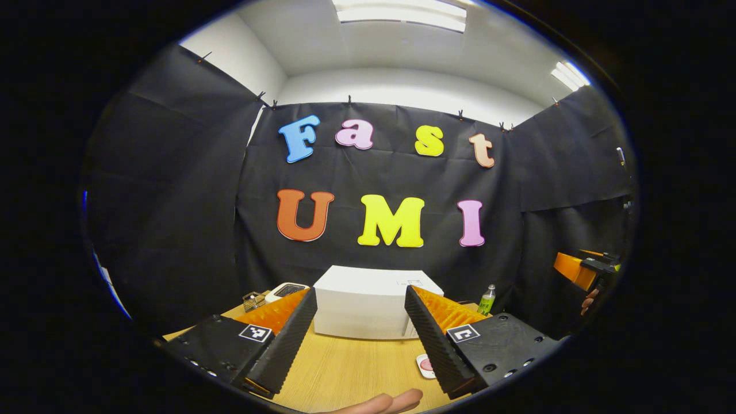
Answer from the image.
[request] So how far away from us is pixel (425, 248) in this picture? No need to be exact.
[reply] Approximately 87 cm.
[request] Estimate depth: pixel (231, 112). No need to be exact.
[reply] Approximately 67 cm.
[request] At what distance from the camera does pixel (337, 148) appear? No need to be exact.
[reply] Approximately 95 cm.
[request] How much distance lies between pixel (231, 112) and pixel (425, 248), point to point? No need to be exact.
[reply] Approximately 135 cm.
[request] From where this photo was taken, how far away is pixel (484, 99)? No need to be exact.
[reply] Approximately 101 cm.
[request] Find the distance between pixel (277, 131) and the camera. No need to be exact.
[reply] Approximately 95 cm.
